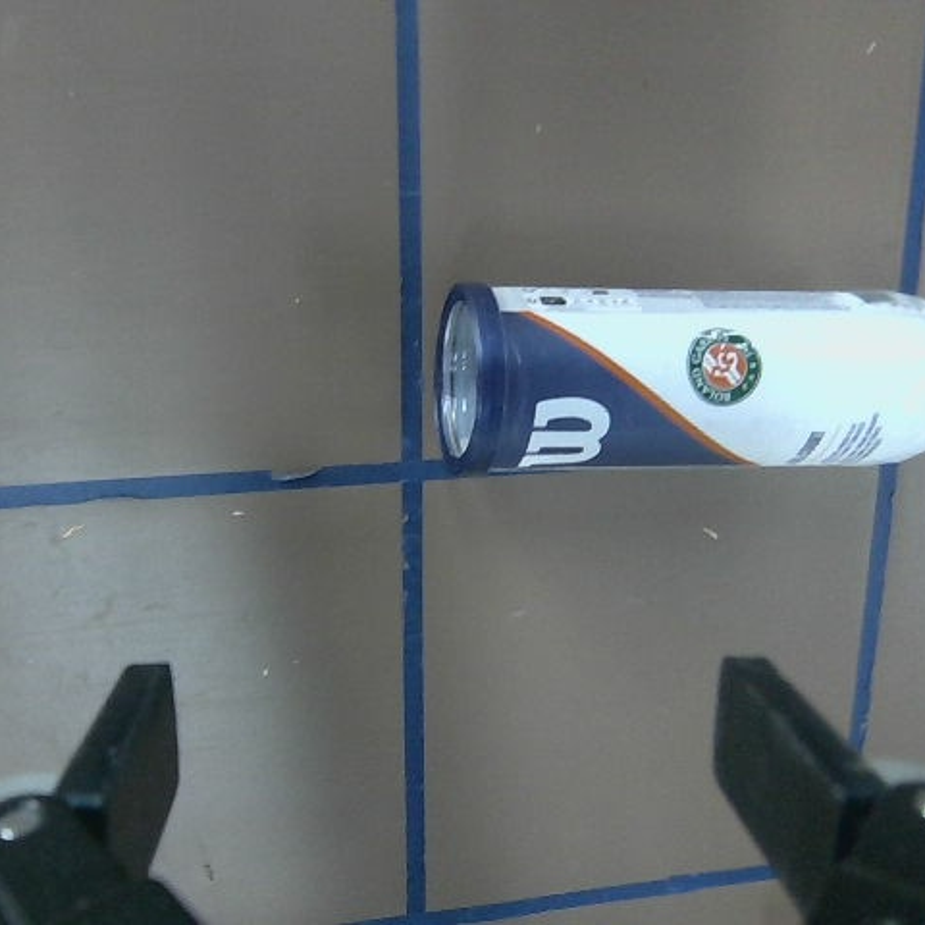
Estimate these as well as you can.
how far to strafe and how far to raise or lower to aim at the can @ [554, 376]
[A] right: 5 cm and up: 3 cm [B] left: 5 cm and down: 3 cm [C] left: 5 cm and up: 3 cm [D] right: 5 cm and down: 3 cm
A
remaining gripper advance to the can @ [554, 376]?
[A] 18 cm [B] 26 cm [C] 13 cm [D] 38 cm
A
